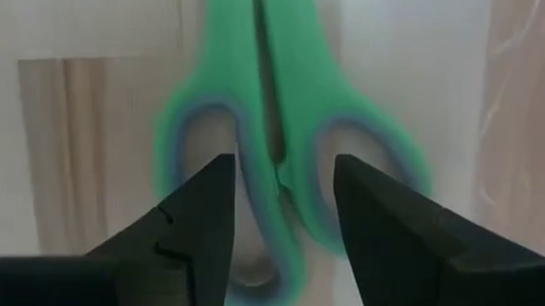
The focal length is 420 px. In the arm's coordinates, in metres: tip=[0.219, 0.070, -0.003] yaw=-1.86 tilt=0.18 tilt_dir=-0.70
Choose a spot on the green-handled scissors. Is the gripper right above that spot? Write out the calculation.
Green-handled scissors: pixel (305, 83)
Going straight down, the gripper lands at: (281, 157)
Error right in the picture ≈ 0.006 m
Error up in the picture ≈ 0.022 m
Picture right, in the arm's axes = (cos(yaw), sin(yaw)) = (cos(-1.86), sin(-1.86)) = (-0.285, -0.958)
Picture up, in the arm's axes = (-sin(yaw), cos(yaw)) = (0.958, -0.285)
Move = error right × picture right + error up × picture up = 0.006 × (-0.285, -0.958) + 0.022 × (0.958, -0.285) = (0.019, -0.012) m
Target = tip + move = (0.219, 0.070) + (0.019, -0.012) = (0.238, 0.058) m
Length of the move = √(0.019² + (-0.012)²) = 0.022 m
Lined up (within 0.02 m)? 0.022 ≥ 0.02, so no
